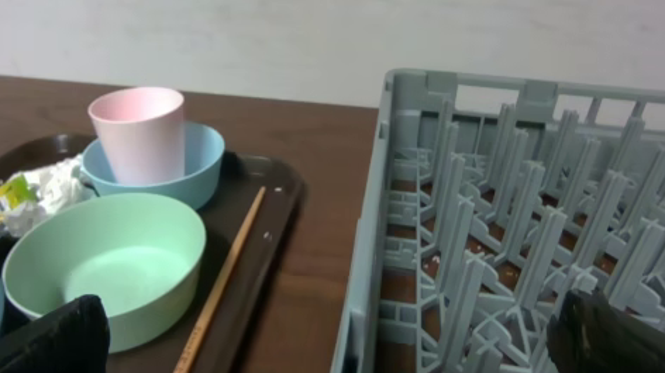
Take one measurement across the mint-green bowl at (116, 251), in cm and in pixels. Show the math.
Physical span ≈ 11.6 cm
Edge pixels: (34, 229), (192, 296)
Apparent span = √((192 - 34)² + (296 - 229)²) = 172 px
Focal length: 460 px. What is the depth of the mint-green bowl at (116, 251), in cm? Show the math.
Distance = focal length × physical span / apparent span = 460 × 11.6 / 172 = 31.0 cm
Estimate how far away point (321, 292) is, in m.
0.326
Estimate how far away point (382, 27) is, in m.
0.559
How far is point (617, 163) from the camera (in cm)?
40.7
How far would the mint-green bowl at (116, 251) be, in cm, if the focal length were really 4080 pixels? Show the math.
Distance = focal length × physical span / apparent span = 4080 × 11.6 / 172 = 275.2 cm
